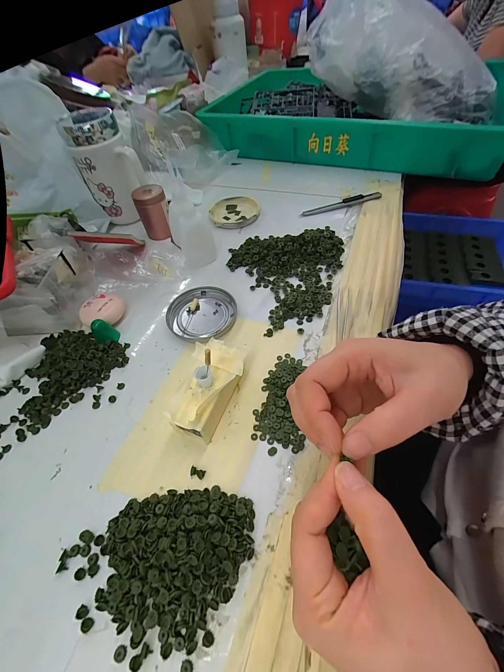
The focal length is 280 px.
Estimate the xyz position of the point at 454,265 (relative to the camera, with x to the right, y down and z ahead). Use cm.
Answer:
(63.2, -21.9, 87.7)

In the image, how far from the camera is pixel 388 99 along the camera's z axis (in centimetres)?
51.2

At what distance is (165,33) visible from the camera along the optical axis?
2.382 ft

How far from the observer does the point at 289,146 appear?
1.737 ft

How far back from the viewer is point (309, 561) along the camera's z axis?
139 mm

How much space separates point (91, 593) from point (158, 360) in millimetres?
181

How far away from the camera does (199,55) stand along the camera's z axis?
74.4 centimetres

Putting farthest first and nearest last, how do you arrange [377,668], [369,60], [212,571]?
[369,60] → [212,571] → [377,668]

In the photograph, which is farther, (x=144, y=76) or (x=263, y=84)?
(x=144, y=76)

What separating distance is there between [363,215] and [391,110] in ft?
0.950

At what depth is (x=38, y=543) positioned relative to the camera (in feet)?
0.675

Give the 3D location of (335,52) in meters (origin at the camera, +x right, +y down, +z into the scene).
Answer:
(0.145, -0.492, 0.487)

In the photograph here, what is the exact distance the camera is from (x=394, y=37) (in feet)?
1.539

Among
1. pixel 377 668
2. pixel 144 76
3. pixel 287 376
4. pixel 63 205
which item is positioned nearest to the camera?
pixel 377 668

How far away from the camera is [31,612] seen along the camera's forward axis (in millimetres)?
183

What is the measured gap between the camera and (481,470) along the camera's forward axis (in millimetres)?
252

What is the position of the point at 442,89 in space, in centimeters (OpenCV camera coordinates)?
(32.1, -41.4, 47.2)

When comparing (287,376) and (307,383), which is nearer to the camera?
(307,383)

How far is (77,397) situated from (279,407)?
0.642 ft

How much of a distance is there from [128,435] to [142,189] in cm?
33.3

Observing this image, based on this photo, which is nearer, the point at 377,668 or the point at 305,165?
the point at 377,668

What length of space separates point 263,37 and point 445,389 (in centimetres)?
140.1

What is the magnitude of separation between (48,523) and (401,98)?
76.7 cm
